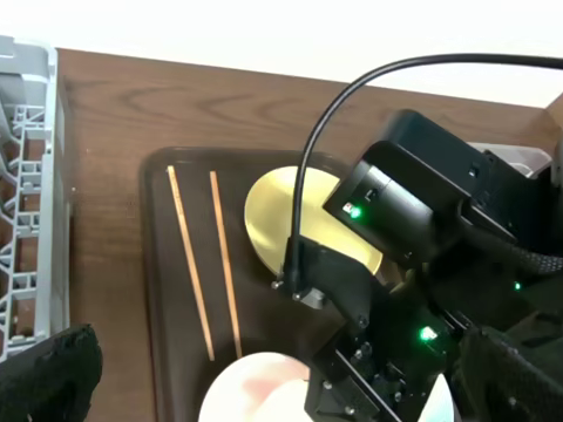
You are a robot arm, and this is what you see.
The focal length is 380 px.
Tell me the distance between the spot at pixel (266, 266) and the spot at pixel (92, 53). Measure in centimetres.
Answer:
I'd say 41.2cm.
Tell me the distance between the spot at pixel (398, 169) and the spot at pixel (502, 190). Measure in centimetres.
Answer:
I'd say 5.0cm.
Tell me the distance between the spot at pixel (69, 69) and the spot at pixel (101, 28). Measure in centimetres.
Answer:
I'd say 7.5cm.
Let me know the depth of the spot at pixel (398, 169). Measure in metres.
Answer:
Depth: 0.175m.
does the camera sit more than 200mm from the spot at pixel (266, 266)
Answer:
yes
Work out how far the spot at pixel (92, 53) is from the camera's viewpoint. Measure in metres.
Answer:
Its depth is about 0.554m.
